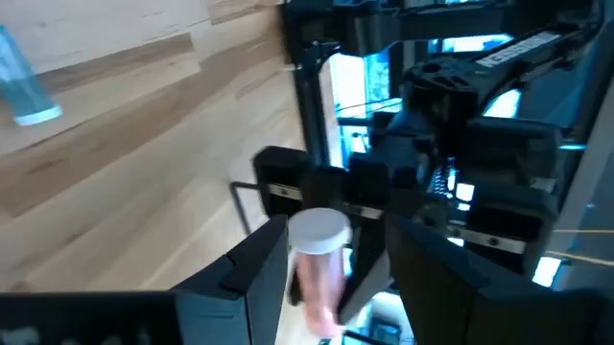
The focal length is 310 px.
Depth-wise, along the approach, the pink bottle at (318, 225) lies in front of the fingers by 31 millimetres.
